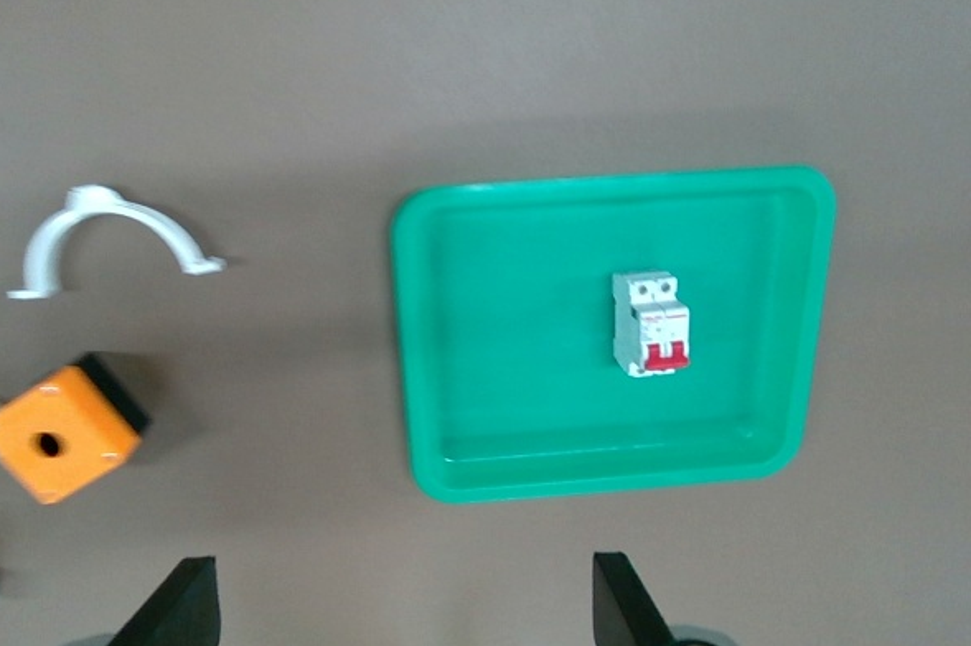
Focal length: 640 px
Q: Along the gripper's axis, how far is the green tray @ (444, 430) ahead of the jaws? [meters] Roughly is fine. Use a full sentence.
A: In the pointing direction, the distance still to close between the jaws and the green tray @ (444, 430) is 0.38 m.
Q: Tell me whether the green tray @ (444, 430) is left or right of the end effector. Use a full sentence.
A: Compared with the jaws, the green tray @ (444, 430) is off to the right.
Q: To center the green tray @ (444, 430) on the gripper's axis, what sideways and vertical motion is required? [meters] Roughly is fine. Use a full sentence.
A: It's 0.01 m right and 0.07 m down in the gripper's frame.
